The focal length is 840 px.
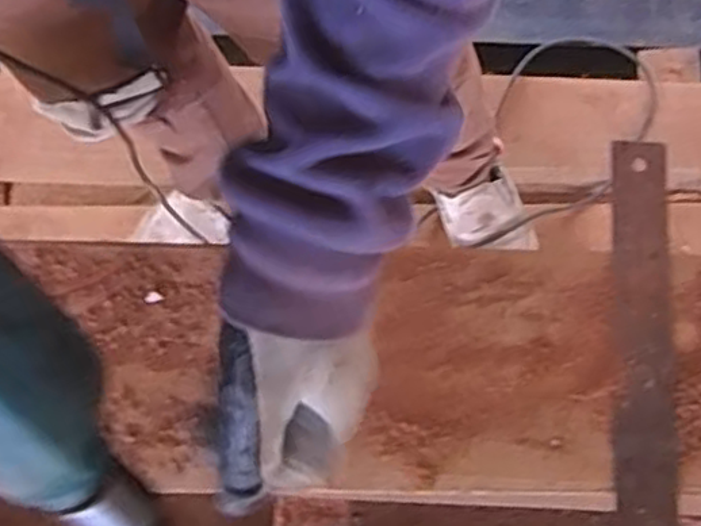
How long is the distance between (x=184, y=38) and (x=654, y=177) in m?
0.41

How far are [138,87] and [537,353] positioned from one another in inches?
16.42

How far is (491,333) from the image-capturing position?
505 millimetres

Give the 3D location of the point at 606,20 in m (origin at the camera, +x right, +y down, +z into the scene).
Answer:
(0.386, -0.365, 1.221)

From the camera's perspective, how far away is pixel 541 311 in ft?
1.66

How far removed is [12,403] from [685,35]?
46.12 inches

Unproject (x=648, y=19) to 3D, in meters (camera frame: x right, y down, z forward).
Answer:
(0.450, -0.368, 1.218)

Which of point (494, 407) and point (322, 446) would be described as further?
point (494, 407)

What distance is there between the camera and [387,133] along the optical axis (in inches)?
12.69

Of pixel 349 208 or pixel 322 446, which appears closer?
pixel 349 208

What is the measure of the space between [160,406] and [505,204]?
69.0 cm

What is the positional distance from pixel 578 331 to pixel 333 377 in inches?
7.91

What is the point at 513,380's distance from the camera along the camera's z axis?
0.50 meters

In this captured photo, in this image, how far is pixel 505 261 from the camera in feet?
1.70

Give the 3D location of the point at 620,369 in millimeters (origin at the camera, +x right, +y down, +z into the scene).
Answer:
(162, 64, 494)

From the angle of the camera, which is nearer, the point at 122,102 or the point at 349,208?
the point at 349,208

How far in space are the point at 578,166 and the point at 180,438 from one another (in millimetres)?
814

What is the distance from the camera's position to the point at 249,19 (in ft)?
1.82

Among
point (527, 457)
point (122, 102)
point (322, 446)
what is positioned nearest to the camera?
point (322, 446)

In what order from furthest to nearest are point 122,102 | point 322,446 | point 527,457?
point 122,102 → point 527,457 → point 322,446

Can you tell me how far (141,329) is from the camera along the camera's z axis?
0.51 m

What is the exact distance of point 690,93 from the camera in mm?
1186

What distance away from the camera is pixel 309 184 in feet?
1.10
